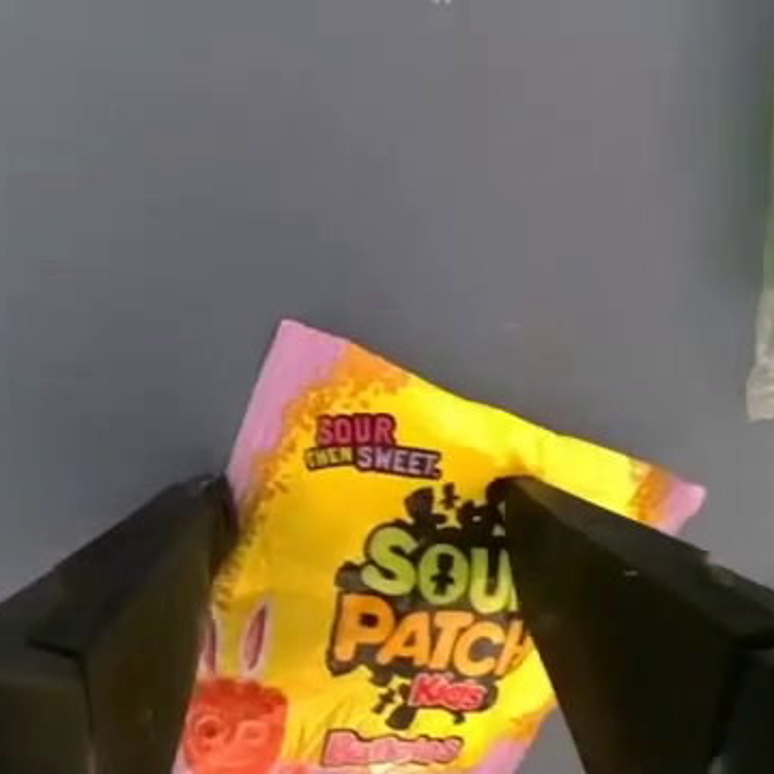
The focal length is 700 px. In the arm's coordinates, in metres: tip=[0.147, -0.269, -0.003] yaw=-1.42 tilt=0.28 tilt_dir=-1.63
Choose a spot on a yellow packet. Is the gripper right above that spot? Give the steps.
Yellow packet: pixel (304, 431)
Spot straight below the gripper: (351, 515)
Error right in the picture ≈ -0.009 m
Error up in the picture ≈ 0.019 m
Picture right, in the arm's axes = (cos(yaw), sin(yaw)) = (cos(-1.42), sin(-1.42)) = (0.150, -0.989)
Picture up, in the arm's axes = (-sin(yaw), cos(yaw)) = (0.989, 0.150)
Move = error right × picture right + error up × picture up = -0.009 × (0.150, -0.989) + 0.019 × (0.989, 0.150) = (0.017, 0.012) m
Goal = tip + move = (0.147, -0.269) + (0.017, 0.012) = (0.164, -0.257) m
Distance to move = √(0.017² + 0.012²) = 0.021 m
Lined up (within 0.02 m)? 0.021 ≥ 0.02, so no
